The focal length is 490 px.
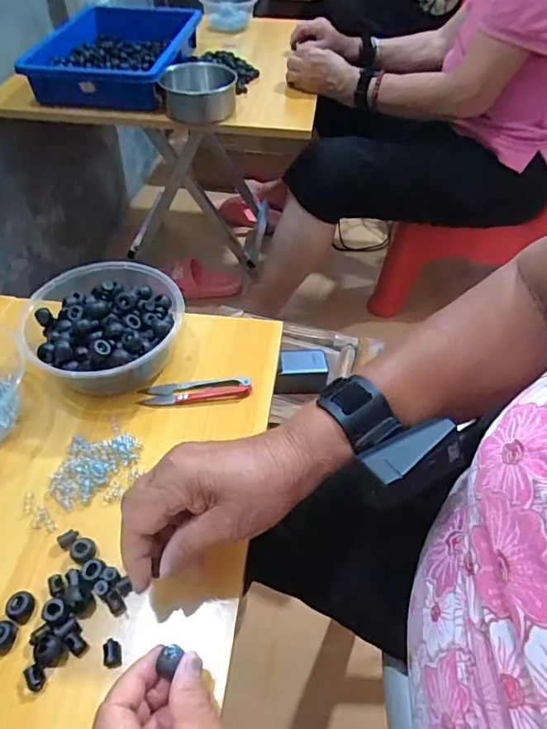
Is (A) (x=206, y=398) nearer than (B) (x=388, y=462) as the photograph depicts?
No

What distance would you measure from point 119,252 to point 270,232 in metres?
0.441

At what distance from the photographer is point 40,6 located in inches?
37.22

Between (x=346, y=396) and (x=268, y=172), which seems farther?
(x=268, y=172)

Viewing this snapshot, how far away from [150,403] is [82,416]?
6.1cm

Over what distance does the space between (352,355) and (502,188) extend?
0.426m

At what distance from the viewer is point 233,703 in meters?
0.718

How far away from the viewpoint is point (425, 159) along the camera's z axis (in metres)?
0.906

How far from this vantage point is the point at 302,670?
752 millimetres

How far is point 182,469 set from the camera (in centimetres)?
29.3

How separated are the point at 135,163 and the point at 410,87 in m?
0.958

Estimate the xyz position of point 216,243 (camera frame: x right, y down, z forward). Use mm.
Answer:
(-160, -343, 1387)

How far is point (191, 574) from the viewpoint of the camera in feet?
1.029

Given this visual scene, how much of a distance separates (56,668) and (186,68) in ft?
2.743

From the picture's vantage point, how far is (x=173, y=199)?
1408mm

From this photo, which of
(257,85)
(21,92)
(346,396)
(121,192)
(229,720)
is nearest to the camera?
(346,396)

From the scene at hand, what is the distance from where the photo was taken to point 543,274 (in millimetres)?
319

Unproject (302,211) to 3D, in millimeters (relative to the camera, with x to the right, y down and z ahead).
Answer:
(54, -290, 926)

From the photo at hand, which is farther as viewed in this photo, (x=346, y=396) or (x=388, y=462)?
(x=346, y=396)

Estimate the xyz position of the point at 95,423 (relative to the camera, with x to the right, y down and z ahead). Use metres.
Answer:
(-0.157, 0.052, 0.432)

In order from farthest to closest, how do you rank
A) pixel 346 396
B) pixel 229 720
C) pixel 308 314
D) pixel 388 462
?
pixel 308 314, pixel 229 720, pixel 346 396, pixel 388 462

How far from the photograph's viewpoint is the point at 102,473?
1.291 ft

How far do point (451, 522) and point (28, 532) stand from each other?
304mm
